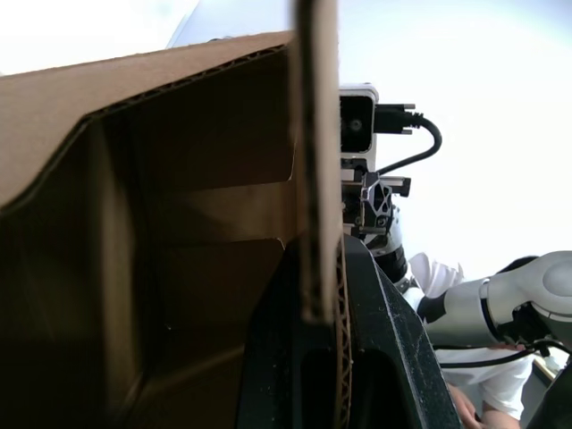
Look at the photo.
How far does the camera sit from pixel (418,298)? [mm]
398
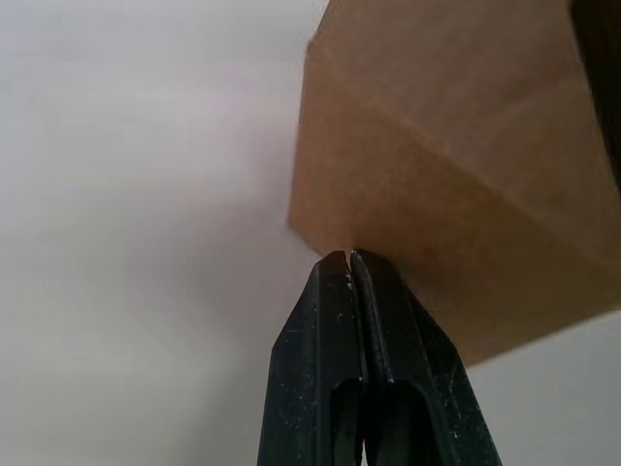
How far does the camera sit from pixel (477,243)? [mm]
66
